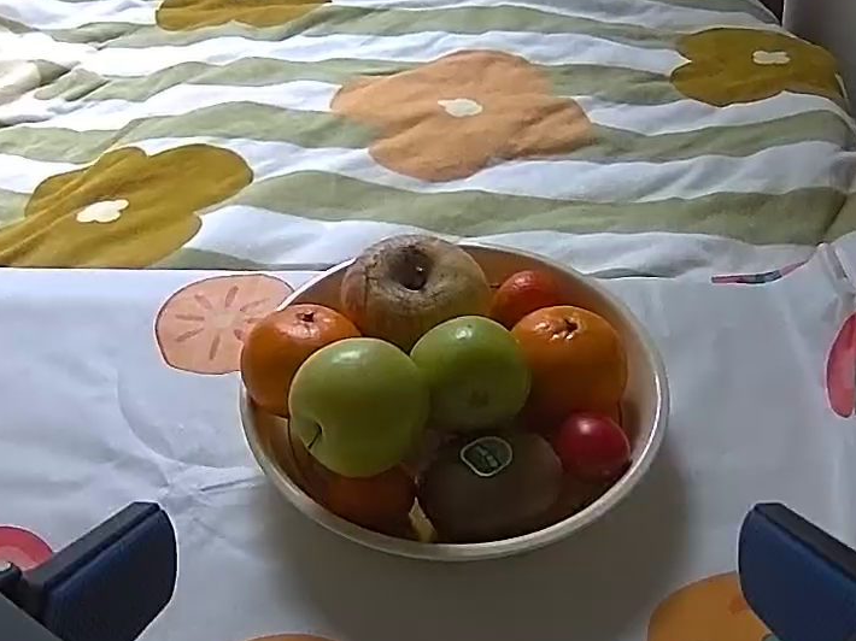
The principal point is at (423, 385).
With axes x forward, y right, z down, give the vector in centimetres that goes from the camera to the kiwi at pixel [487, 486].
(36.6, 1.6, 7.7)
